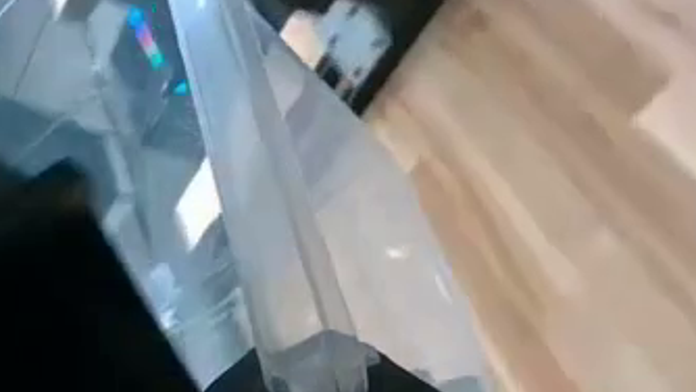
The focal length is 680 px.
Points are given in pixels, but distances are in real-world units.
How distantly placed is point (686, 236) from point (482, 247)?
130 millimetres

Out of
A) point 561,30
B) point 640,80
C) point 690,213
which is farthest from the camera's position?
point 561,30

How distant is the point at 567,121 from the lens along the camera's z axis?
0.456 metres

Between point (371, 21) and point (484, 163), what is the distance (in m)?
0.161

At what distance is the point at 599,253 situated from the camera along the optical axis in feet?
1.390

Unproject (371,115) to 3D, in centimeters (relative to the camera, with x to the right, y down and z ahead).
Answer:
(1.8, -6.7, 59.0)

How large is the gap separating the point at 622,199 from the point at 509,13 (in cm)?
16.3

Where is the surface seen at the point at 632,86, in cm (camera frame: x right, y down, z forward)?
(16.5, -6.3, 43.0)

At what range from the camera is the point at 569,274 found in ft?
1.428

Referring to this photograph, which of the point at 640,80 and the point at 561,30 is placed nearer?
the point at 640,80

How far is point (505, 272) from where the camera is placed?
46.8cm

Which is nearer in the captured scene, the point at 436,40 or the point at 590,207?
the point at 590,207

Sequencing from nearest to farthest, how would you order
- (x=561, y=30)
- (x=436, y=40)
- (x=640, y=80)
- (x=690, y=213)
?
(x=690, y=213), (x=640, y=80), (x=561, y=30), (x=436, y=40)

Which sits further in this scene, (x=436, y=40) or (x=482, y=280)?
(x=436, y=40)

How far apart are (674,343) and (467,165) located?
18.3 centimetres

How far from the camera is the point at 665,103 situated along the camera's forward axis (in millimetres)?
414

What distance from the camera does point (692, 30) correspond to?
0.413 meters

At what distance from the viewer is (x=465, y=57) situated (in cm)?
52.8

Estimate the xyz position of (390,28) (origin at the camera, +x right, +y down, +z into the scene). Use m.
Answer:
(0.032, -0.133, 0.565)

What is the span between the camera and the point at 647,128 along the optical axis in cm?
41.9

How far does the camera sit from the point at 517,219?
18.43 inches

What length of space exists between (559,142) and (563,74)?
45 mm

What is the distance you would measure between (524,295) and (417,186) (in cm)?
12.7
